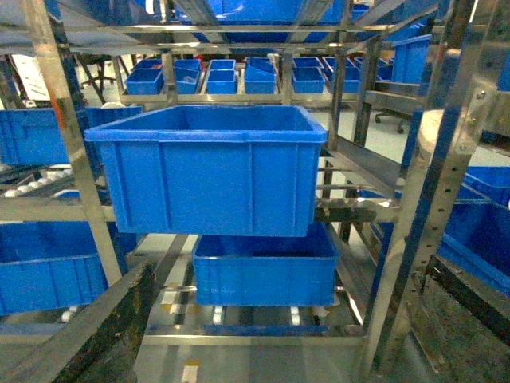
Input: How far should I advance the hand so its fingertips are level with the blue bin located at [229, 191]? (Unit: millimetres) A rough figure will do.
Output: 350 mm
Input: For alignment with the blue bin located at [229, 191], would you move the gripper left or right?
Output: Left
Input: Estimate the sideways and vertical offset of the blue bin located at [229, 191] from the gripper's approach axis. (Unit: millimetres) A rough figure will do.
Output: 59 mm left, 168 mm down
